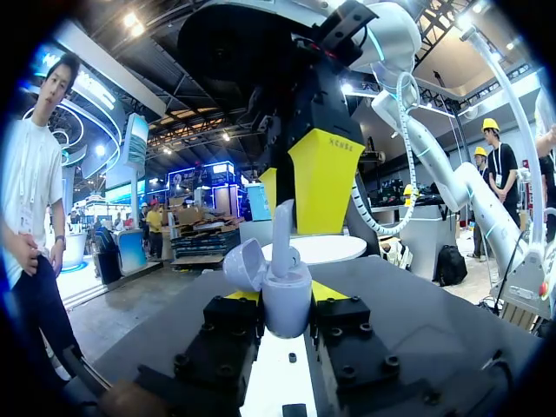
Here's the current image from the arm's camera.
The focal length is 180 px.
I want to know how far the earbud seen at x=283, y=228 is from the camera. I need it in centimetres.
8.0

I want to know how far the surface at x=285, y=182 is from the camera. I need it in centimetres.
9.7

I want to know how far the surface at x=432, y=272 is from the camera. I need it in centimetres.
142.5

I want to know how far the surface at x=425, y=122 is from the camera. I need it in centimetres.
314.4

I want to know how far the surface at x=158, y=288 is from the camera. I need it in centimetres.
186.5

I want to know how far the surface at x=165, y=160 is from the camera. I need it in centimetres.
554.6

